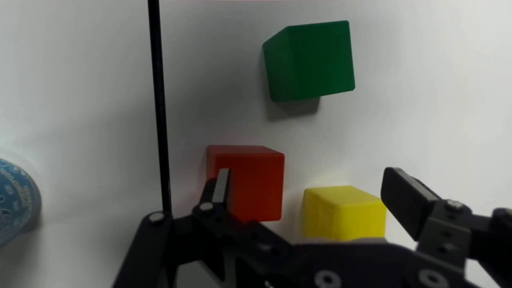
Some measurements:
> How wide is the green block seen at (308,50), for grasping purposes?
6.6 centimeters
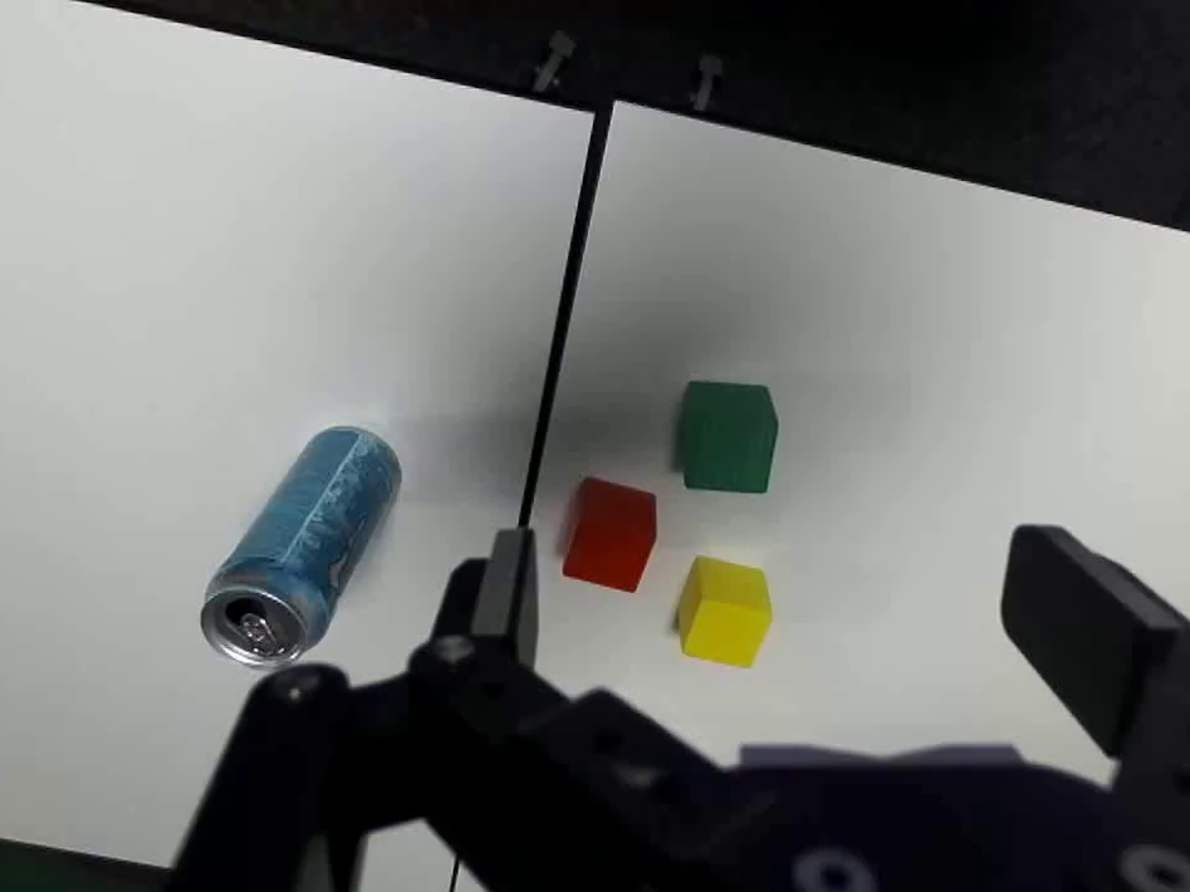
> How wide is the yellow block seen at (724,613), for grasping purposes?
6.1 centimeters
